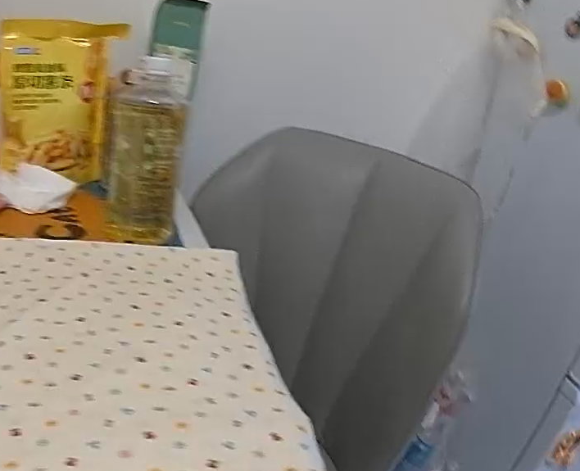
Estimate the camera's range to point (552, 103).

Roughly 982 millimetres.

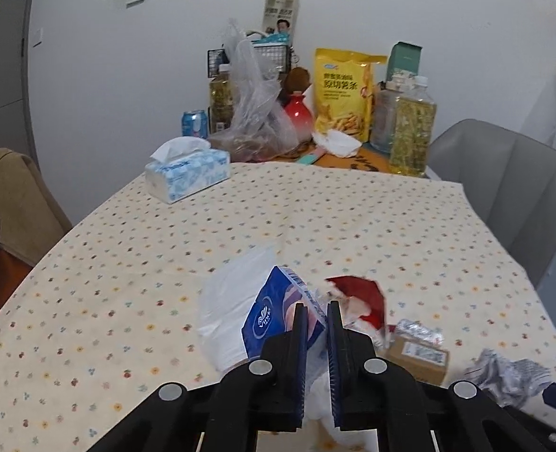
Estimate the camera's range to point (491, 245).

Roughly 361 millimetres.

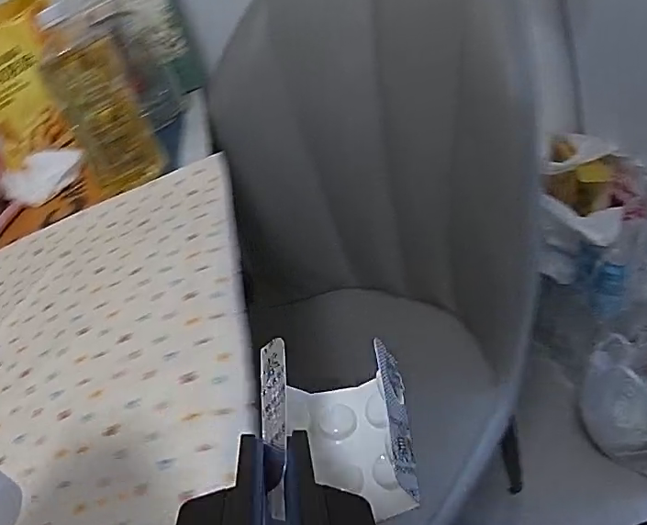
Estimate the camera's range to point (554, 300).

Roughly 1067 millimetres.

